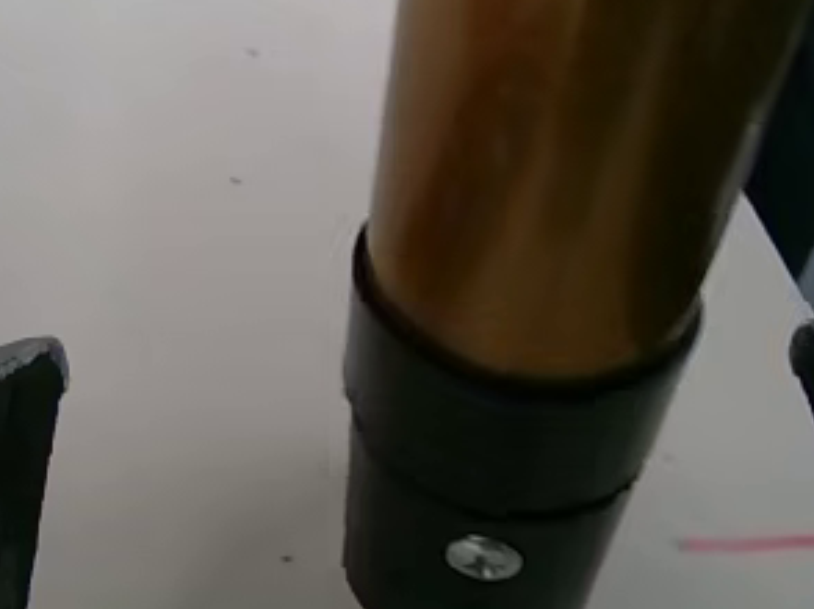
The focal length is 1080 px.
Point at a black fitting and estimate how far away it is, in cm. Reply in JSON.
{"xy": [491, 480], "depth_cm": 8.4}
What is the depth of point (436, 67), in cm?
6.9
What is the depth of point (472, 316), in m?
0.078
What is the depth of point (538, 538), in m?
0.088
